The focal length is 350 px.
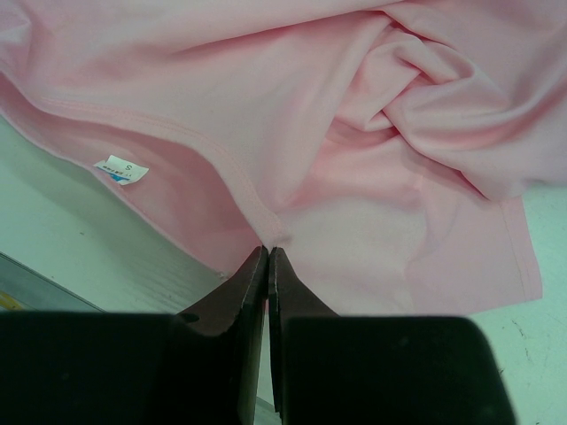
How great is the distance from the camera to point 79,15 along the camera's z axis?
0.750 ft

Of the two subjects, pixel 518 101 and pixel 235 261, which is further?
pixel 518 101

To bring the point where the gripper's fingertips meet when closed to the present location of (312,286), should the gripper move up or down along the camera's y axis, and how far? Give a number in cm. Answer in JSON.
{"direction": "down", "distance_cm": 3.2}

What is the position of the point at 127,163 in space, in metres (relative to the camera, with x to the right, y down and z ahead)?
(-0.104, -0.036, 0.229)

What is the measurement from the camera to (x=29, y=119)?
8.90 inches

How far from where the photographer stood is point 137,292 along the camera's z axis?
0.232 meters

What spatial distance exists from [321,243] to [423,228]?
80 millimetres

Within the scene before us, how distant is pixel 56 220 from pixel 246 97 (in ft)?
0.501

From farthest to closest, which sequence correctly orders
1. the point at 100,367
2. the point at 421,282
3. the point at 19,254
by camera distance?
the point at 421,282 → the point at 19,254 → the point at 100,367

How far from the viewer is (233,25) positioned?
23.3 cm

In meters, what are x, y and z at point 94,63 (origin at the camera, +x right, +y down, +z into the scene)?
(-0.125, -0.102, 0.225)

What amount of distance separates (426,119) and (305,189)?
100mm

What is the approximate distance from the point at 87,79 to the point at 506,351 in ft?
1.201

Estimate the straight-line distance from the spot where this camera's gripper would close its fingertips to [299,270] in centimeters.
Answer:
10.1

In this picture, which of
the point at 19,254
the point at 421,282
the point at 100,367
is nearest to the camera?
the point at 100,367

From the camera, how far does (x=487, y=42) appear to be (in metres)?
0.274

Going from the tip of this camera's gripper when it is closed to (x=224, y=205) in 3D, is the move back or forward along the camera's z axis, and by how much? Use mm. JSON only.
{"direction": "forward", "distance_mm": 90}

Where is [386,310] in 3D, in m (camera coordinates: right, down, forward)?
(0.076, 0.068, 0.255)

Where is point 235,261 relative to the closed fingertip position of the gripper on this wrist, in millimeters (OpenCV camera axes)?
(-27, 13, 88)

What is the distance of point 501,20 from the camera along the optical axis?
0.276 metres

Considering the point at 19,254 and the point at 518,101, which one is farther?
the point at 518,101

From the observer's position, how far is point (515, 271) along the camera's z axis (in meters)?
0.273

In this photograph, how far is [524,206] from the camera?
27.7 cm

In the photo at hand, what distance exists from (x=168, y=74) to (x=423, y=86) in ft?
0.603

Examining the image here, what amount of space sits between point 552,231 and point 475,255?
73mm

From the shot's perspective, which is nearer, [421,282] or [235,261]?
[235,261]

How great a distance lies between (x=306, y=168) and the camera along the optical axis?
24.1cm
